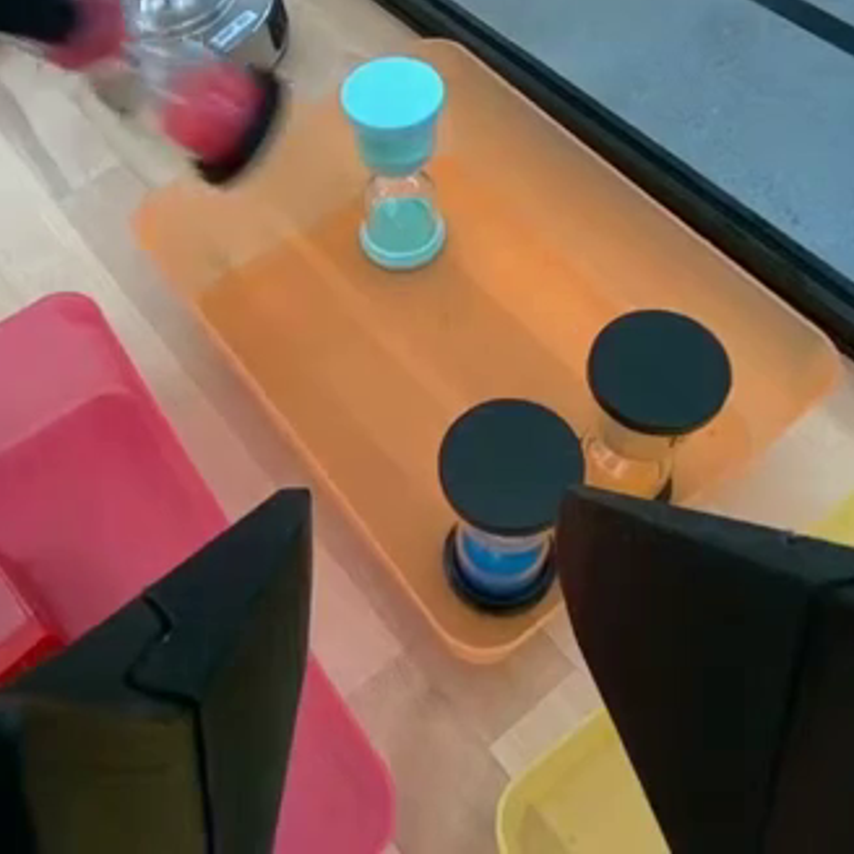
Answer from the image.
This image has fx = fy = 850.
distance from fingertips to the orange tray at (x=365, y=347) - 0.309 m
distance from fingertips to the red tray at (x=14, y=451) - 0.344 m
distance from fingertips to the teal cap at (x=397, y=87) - 0.295 m
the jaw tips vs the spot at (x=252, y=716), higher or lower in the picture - higher
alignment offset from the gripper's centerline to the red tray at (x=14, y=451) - left by 0.181 m, down by 0.115 m
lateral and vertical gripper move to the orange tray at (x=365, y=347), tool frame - left by 0.013 m, down by 0.072 m
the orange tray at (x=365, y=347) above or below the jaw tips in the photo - above
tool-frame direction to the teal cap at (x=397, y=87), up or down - up
